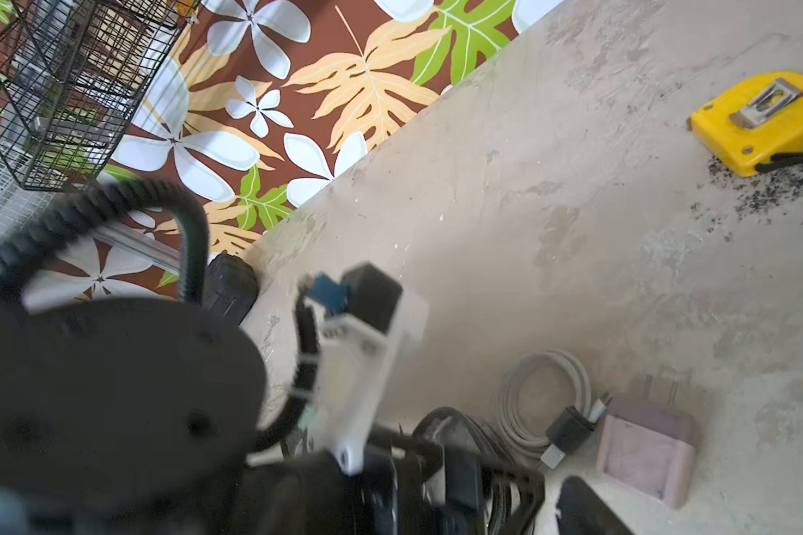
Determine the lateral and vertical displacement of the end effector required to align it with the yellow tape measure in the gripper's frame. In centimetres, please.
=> right by 20.3, up by 7.5
